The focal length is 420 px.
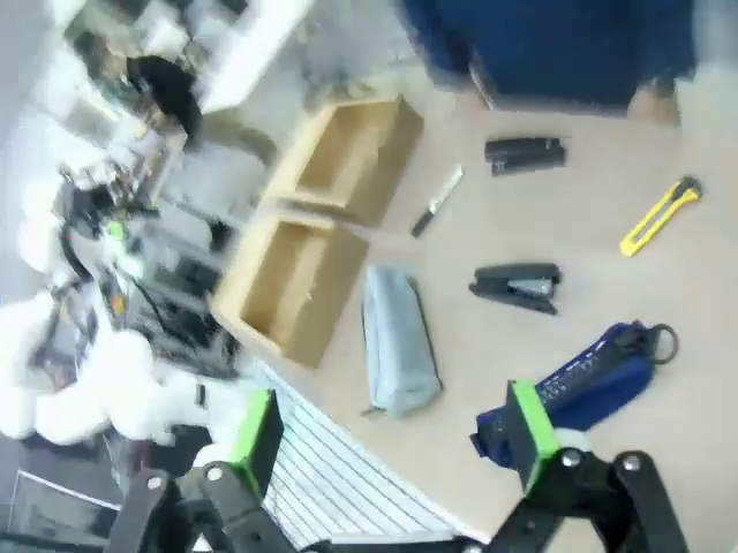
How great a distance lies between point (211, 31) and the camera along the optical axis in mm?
3727

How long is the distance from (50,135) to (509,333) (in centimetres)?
586.3

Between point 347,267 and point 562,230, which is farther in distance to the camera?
point 347,267

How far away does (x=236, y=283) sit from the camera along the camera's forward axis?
871mm

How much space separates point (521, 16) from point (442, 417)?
22.25 inches

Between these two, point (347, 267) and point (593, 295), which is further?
point (347, 267)

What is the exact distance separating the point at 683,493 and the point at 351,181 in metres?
0.788

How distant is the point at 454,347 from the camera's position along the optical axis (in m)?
0.563

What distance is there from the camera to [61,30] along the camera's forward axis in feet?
11.568

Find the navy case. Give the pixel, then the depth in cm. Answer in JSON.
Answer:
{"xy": [589, 385], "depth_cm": 39.2}

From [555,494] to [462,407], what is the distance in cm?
45.0

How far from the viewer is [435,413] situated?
54.6 centimetres

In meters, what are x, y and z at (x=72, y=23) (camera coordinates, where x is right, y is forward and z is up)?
(-3.881, 3.600, 3.412)

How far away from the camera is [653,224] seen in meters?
0.426

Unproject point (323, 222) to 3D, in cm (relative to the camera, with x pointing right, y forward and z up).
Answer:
(-7.9, 70.9, 10.7)

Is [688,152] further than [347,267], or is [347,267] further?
[347,267]

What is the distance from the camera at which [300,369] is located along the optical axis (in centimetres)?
75.6

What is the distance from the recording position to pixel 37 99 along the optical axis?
3.689 metres
